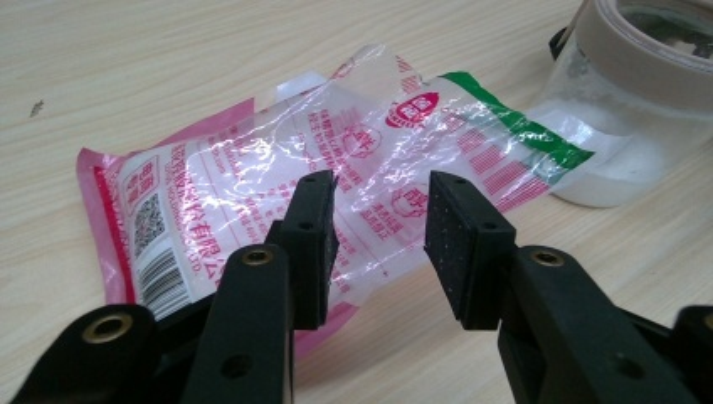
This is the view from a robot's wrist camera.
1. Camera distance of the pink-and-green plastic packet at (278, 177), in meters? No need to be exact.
That's 0.16 m.
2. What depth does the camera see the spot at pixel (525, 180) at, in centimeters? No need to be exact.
It's about 15 cm away.
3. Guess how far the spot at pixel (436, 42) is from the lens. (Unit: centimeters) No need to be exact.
Estimated at 29 cm.
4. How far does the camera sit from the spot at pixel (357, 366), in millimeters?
Roughly 160 mm.
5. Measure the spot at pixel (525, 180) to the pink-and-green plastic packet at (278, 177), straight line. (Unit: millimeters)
That's roughly 106 mm.
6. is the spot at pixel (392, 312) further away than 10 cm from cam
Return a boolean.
true
